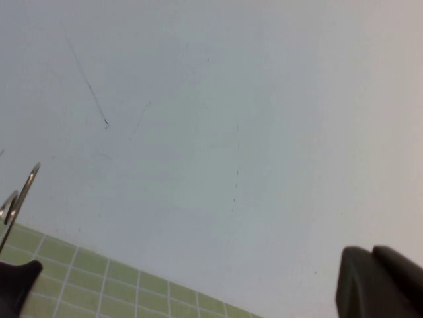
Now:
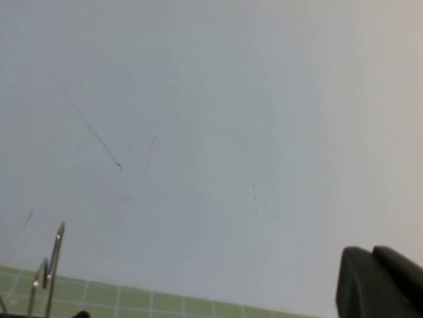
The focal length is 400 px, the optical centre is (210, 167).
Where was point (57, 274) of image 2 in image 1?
[15, 220]
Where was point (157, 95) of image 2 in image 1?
[162, 60]
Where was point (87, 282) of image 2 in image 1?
[44, 235]
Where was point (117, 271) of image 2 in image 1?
[78, 230]
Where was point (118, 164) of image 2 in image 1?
[105, 121]
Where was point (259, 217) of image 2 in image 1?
[234, 208]
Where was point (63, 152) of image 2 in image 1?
[50, 95]
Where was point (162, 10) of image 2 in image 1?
out of view
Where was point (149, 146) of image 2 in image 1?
[141, 110]
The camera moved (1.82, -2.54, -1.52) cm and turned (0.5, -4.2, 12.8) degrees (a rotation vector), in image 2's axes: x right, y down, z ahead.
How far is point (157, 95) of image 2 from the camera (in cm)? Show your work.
In image 1: (162, 60)
Lens distortion: small
Corrected for the turn = (162, 60) rotated by (-0.5, 4.2, -12.8) degrees = (170, 74)
Disparity in y = 74 - 95 = -21 px
Pixels from centre = 74 - 167 = -93 px
Depth = (focal length * move down - pixels from centre * move ahead) / disparity = (400 * (-2.54) - (-93) * (-1.52)) / (-21) = (-1016 - 141.36) / (-21) = -1157.36 / (-21) = 55.1 cm
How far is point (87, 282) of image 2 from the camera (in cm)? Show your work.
In image 1: (44, 235)
Lens distortion: small
Corrected for the turn = (44, 235) rotated by (-0.5, 4.2, -12.8) degrees = (96, 268)
Disparity in y = 268 - 282 = -14 px
Pixels from centre = 268 - 167 = 101 px
Depth = (focal length * move down - pixels from centre * move ahead) / disparity = (400 * (-2.54) - 101 * (-1.52)) / (-14) = (-1016 - (-153.52)) / (-14) = -862.48 / (-14) = 61.6 cm
